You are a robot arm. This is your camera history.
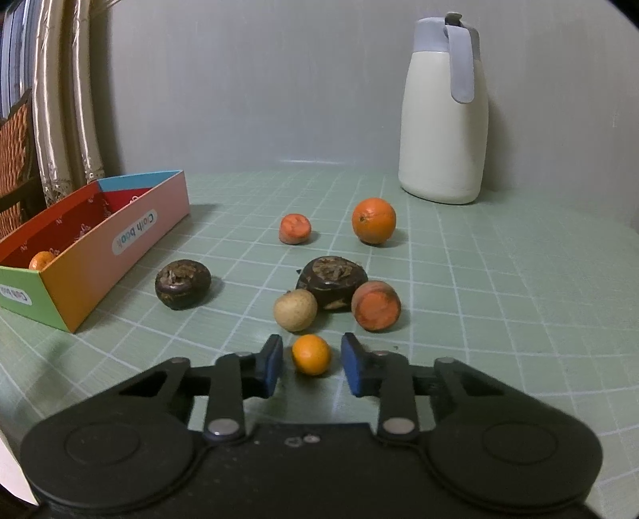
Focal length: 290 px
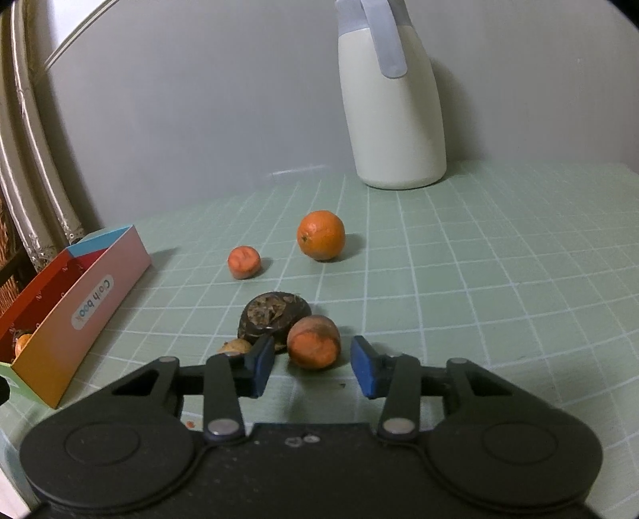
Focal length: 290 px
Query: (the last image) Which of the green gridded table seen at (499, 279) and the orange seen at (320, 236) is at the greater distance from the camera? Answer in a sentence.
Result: The orange, it's more distant.
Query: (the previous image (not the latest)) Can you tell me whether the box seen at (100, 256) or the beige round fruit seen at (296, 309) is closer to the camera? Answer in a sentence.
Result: The beige round fruit is in front.
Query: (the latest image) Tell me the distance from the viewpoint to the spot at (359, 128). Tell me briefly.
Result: Looks like 337 mm.
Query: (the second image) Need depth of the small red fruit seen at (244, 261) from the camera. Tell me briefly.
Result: Somewhere near 262 mm.
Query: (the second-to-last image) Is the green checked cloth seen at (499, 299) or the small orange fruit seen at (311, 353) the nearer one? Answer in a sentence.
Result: The small orange fruit is in front.
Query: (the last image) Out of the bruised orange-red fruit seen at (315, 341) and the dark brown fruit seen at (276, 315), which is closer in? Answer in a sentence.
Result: The bruised orange-red fruit sits closer.
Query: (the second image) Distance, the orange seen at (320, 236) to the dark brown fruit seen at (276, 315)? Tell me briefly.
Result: 88 mm or so.
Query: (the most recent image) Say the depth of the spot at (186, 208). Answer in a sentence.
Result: I'd say 540 mm.
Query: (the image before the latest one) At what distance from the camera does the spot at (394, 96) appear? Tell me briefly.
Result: Somewhere near 429 mm.
